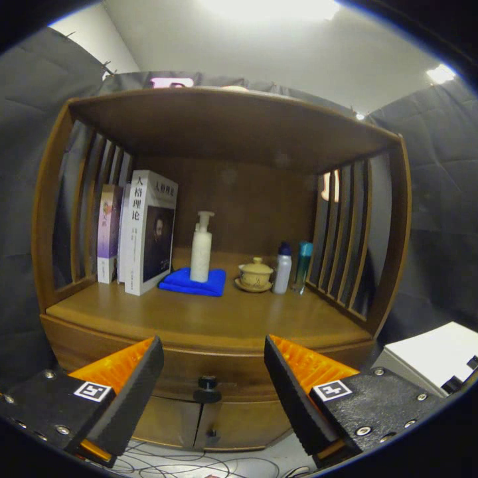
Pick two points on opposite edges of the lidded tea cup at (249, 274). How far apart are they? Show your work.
Real span ≈ 7.4 cm
Opposite edges: (238, 273), (271, 276)
Span in the image = sqrt((271 - 238)^2 + (276 - 273)^2) = 33 px
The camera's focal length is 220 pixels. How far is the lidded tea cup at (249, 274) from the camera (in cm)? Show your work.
Distance = focal length * real span / span in the image = 220 * 7.4 / 33 = 49.3 cm
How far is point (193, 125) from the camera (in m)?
0.326
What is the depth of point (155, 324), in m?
0.294
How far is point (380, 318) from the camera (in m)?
0.247
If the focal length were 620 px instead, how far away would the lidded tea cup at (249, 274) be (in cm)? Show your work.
Distance = focal length * real span / span in the image = 620 * 7.4 / 33 = 139.0 cm
